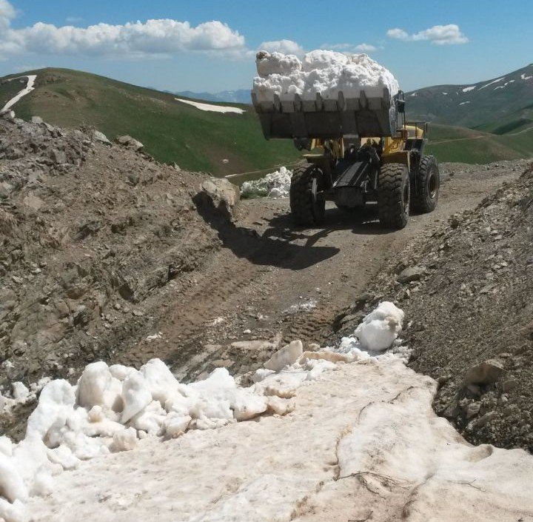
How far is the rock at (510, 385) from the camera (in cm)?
661.3
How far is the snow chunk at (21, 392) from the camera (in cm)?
993.0
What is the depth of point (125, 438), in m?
6.578
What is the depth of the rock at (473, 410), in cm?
667.6
